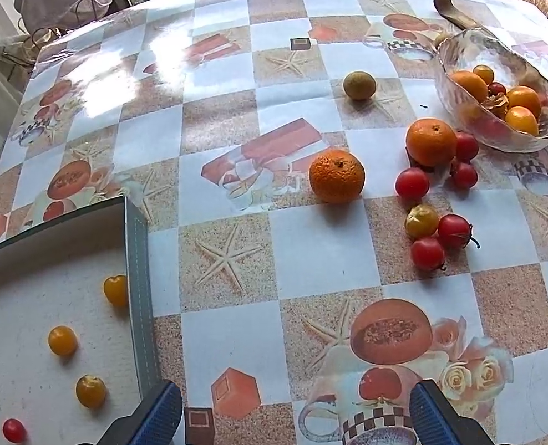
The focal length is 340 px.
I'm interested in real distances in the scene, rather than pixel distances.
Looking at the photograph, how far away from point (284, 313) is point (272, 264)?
34mm

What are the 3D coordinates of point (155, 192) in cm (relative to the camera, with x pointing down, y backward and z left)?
(-2.6, -26.1, 9.4)

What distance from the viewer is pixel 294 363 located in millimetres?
194

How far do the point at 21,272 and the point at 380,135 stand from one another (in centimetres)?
32.8

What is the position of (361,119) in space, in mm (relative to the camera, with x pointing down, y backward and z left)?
(-88, -270, -71)

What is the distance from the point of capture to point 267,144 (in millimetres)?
267

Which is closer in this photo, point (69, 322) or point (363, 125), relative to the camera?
point (69, 322)

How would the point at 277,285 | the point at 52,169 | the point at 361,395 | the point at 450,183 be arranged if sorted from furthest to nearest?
the point at 52,169, the point at 450,183, the point at 277,285, the point at 361,395

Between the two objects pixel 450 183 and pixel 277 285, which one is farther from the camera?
pixel 450 183

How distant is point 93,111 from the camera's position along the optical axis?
321 mm

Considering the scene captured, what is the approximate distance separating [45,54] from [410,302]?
23.08 inches

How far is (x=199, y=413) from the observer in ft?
0.612

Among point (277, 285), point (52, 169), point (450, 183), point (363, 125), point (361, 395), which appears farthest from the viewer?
point (52, 169)

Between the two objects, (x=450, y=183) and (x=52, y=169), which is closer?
(x=450, y=183)

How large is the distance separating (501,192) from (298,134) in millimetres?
169

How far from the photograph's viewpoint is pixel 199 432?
0.181 meters

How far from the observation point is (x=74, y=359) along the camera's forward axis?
0.674ft

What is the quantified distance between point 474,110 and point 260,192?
0.172m

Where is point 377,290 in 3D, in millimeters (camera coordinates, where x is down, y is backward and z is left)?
(42, -208, -66)

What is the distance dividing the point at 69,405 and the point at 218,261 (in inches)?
6.16

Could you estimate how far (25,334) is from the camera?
0.219 metres

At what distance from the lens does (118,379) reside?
7.77 inches

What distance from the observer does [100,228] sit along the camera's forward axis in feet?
0.780
